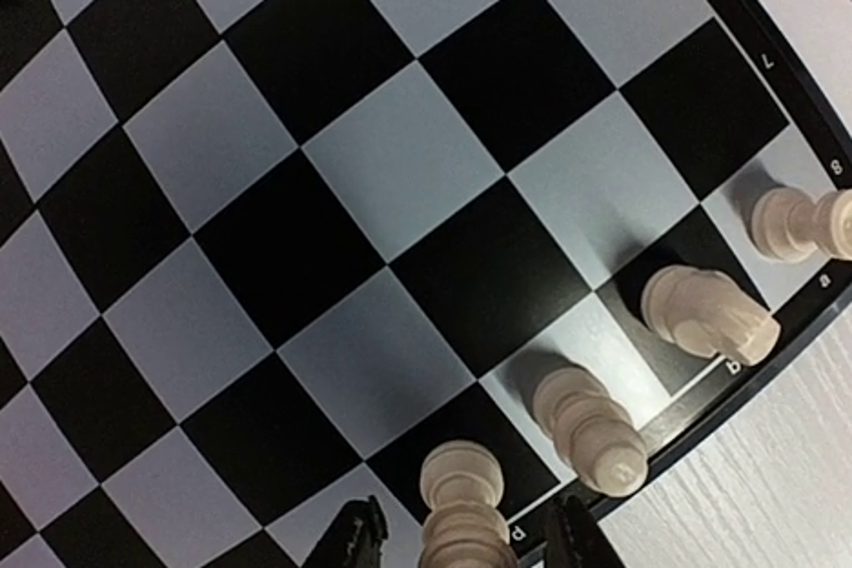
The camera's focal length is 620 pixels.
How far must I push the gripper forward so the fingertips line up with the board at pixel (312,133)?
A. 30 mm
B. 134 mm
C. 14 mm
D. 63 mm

D

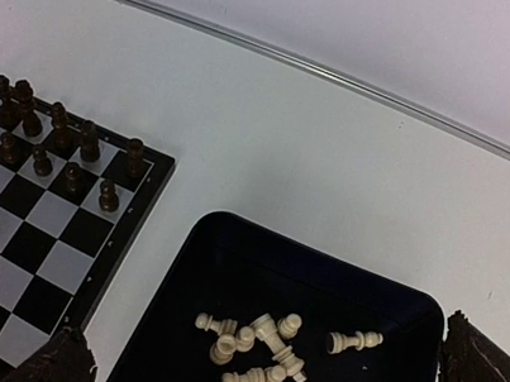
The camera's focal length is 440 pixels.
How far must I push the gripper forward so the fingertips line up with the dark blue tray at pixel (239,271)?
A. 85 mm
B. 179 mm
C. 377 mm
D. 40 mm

B

